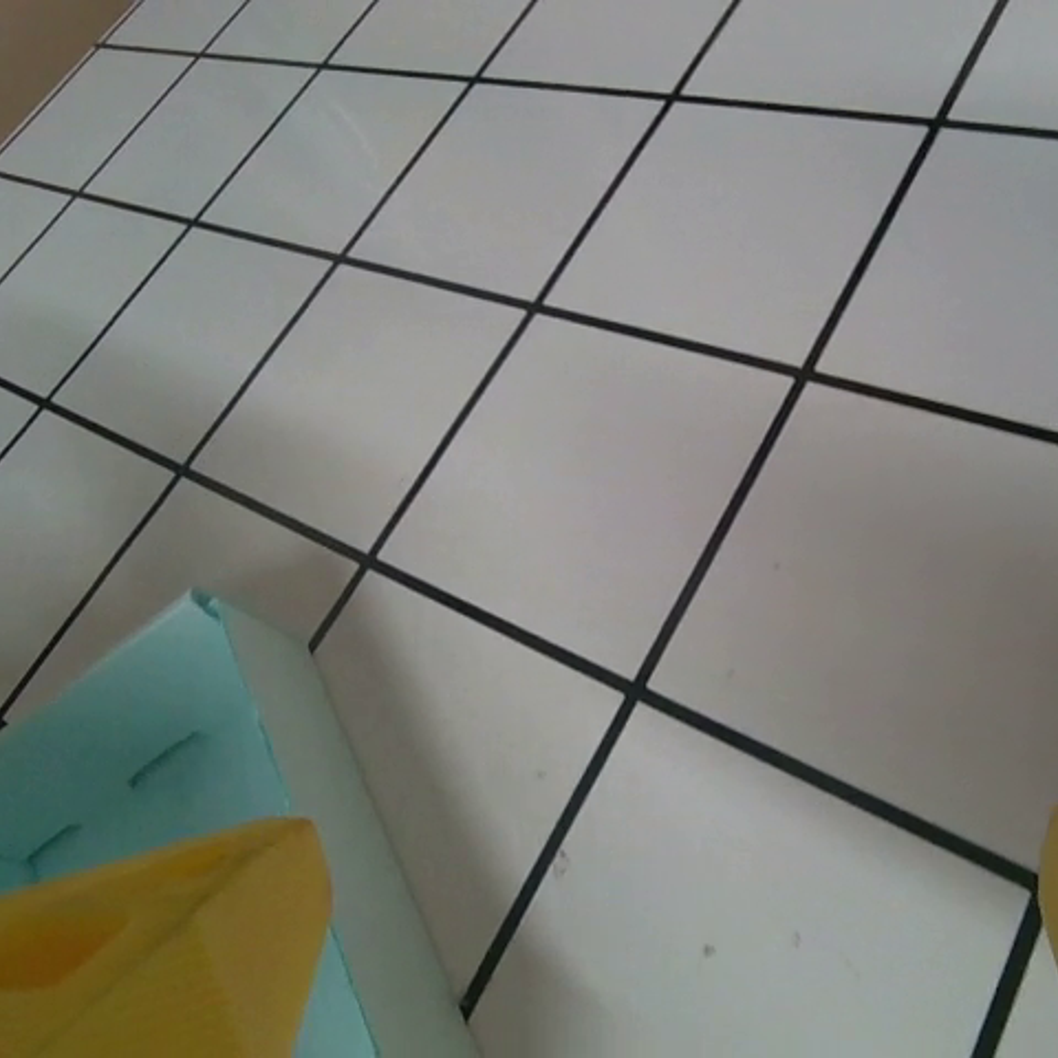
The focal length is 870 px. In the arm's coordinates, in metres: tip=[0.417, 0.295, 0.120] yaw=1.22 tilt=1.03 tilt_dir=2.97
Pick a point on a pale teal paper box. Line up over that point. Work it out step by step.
Pale teal paper box: pixel (203, 728)
Going straight down, the gripper lands at: (826, 955)
Gap right in the image ≈ -0.173 m
Gap up in the image ≈ 0.065 m
Image right, in the arm's axes = (cos(yaw), sin(yaw)) = (cos(1.22), sin(1.22)) = (0.344, 0.939)
Image up, in the arm's axes = (-sin(yaw), cos(yaw)) = (-0.939, 0.344)
Move = gap right · image right + gap up · image up = -0.173 · (0.344, 0.939) + 0.065 · (-0.939, 0.344) = (-0.121, -0.140) m
Target = tip + move = (0.417, 0.295) + (-0.121, -0.140) = (0.296, 0.155) m
Distance to move = √((-0.121)² + (-0.140)²) = 0.185 m
Lined up before moving (within 0.02 m)? 0.185 ≥ 0.02, so no
